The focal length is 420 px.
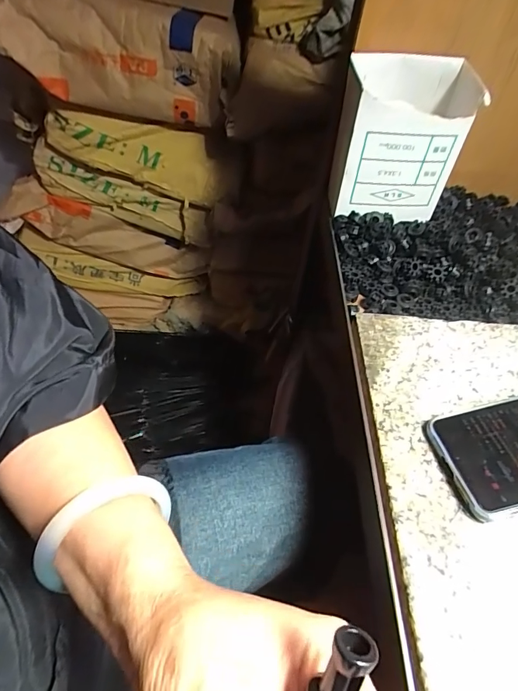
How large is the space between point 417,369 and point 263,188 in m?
0.739

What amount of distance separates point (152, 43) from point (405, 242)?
63.9 cm

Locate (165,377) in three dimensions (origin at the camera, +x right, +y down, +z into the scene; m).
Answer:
(-0.267, 0.093, 1.200)

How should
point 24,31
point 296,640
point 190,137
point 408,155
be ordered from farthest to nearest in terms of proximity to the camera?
1. point 190,137
2. point 24,31
3. point 408,155
4. point 296,640

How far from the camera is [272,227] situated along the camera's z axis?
103.4 centimetres

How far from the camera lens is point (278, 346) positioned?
1128mm

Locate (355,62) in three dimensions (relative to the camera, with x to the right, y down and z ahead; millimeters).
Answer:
(98, -287, 426)

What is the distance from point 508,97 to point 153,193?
767mm

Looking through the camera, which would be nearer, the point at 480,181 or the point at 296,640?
the point at 296,640

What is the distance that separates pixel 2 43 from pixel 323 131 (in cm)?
60.3

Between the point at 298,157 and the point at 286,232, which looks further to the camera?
the point at 286,232

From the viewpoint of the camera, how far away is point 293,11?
776 millimetres

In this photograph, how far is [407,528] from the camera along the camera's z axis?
0.856 feet

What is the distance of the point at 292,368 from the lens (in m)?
0.806

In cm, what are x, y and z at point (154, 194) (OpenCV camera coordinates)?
(-25.3, -36.2, 100.9)

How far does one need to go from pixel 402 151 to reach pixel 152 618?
44.5cm

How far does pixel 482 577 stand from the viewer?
24.8cm

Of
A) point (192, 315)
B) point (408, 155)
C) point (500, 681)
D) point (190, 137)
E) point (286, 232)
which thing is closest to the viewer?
point (500, 681)

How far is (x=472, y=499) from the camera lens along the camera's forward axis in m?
0.265

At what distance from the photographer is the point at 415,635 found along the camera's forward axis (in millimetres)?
224

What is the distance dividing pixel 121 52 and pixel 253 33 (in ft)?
0.859

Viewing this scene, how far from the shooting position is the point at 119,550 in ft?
0.610

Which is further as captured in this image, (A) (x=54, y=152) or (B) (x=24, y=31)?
(A) (x=54, y=152)
